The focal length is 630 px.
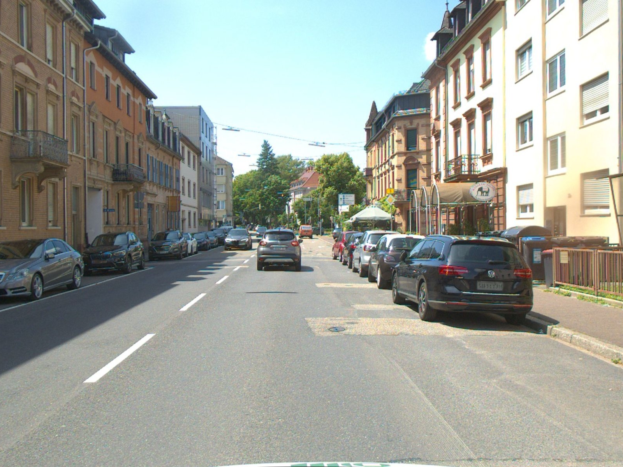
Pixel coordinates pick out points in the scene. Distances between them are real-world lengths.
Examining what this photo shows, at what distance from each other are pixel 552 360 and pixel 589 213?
13834mm

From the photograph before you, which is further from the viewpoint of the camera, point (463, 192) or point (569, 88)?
point (463, 192)

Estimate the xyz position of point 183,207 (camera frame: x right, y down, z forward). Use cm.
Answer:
(-1245, -245, 6134)

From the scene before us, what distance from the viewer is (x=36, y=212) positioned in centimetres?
2508

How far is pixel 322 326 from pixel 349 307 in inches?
113

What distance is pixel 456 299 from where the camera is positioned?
1017 cm

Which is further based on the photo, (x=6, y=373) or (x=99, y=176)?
(x=99, y=176)

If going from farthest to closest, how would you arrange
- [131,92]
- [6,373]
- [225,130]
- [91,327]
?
[225,130] → [131,92] → [91,327] → [6,373]

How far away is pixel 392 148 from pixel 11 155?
40.8m

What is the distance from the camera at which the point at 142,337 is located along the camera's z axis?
8960 millimetres

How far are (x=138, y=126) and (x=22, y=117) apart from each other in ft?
61.5

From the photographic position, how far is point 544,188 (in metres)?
23.6

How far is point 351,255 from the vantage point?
2622 cm

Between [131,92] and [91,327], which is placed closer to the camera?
[91,327]

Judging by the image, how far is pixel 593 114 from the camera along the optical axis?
20.6 meters

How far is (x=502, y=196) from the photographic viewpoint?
28.1 meters

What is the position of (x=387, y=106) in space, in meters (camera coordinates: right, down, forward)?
(7.33, -11.63, 60.37)

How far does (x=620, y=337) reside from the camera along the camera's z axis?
883cm

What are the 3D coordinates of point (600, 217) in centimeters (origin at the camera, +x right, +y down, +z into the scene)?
(880, -45, 1922)

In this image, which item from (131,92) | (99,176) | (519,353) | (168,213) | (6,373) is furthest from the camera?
(168,213)

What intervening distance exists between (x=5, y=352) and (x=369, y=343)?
4836 millimetres

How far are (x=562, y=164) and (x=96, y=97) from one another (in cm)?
2331

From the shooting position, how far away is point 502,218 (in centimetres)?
2807
